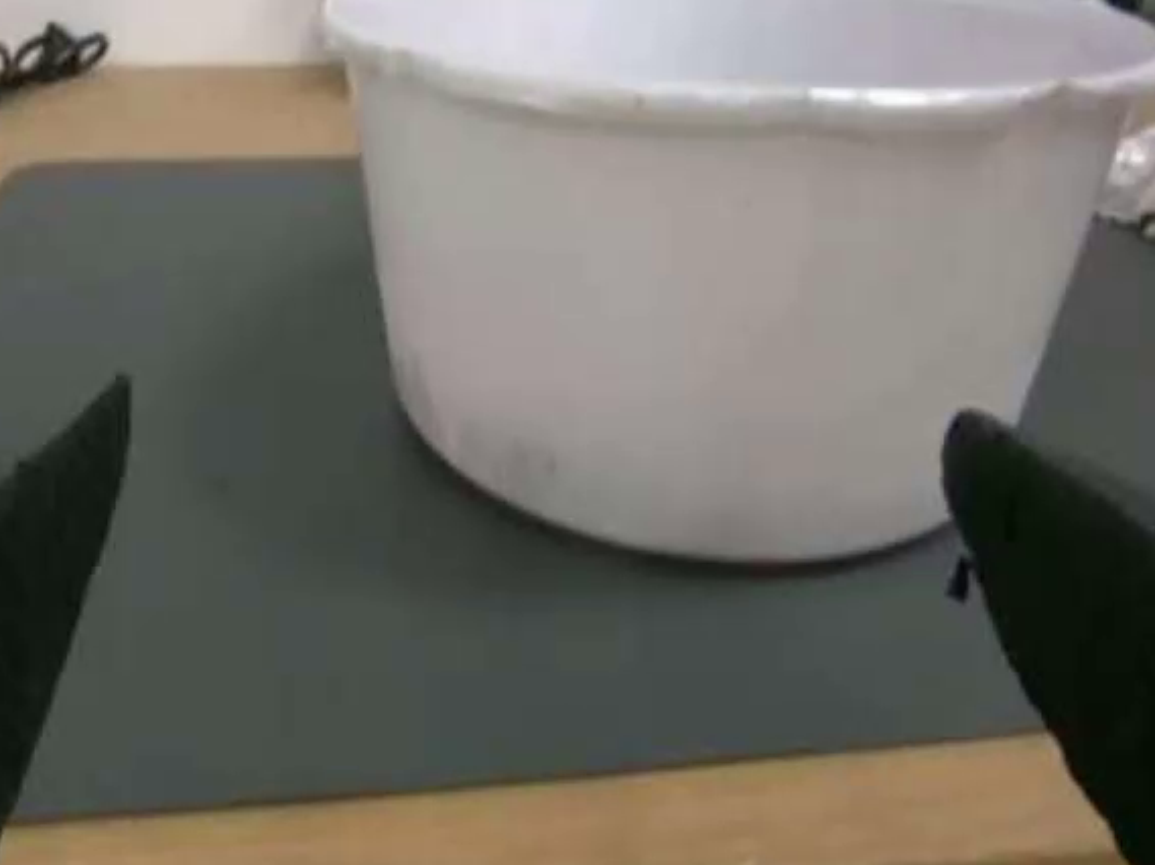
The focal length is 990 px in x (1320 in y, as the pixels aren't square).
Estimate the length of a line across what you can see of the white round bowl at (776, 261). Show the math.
Physical size ≈ 17.6 cm
Edges: (373, 233), (1067, 282)
Apparent size = √((1067 - 373)² + (282 - 233)²) = 696 px
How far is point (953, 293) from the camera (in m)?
0.222
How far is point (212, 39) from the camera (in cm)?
79.7
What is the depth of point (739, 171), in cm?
20.2
